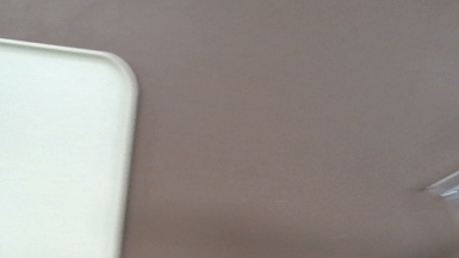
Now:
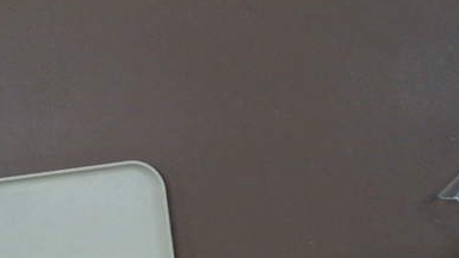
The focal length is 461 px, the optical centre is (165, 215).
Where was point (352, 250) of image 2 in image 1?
[320, 219]
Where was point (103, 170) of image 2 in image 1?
[69, 54]
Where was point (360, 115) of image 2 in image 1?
[377, 71]
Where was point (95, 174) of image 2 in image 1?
[60, 58]
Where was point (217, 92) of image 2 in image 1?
out of view
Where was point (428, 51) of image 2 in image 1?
out of view
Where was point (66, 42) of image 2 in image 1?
out of view
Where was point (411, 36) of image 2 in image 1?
out of view
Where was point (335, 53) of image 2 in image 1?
out of view
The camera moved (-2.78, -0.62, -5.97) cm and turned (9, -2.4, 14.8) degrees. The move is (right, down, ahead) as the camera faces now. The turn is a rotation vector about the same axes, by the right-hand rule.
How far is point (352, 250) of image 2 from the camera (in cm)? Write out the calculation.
Match in image 1: (320, 219)
Lens distortion: small
Without the rotation = (320, 219) rotated by (-9, 2.4, -14.8) degrees = (348, 248)
Shift in x = 348 - 352 = -4 px, too small to triangulate
Estimated depth ≈ 50.3 cm
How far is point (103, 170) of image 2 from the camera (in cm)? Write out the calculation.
Match in image 1: (69, 54)
Lens distortion: small
Without the rotation = (69, 54) rotated by (-9, 2.4, -14.8) degrees = (65, 158)
Shift in x = 65 - 103 = -38 px
Pixels from centre = 65 - 165 = -100 px
Depth = (focal length * move right - pixels from centre * move ahead) / shift = (461 * (-2.78) - (-100) * (-5.97)) / (-38) = (-1281.58 - 597) / (-38) = -1878.58 / (-38) = 49.4 cm
